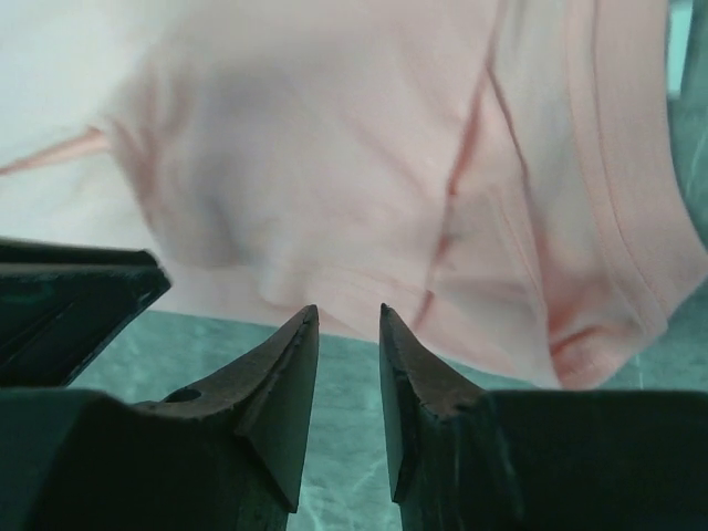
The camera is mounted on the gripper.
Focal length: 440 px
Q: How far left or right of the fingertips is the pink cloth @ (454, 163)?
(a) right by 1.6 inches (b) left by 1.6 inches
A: a
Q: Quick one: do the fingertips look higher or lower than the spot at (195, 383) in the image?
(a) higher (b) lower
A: a
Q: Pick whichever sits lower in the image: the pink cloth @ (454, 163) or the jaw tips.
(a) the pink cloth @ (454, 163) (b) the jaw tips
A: b
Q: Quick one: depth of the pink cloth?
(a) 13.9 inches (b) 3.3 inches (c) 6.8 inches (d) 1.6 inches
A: c
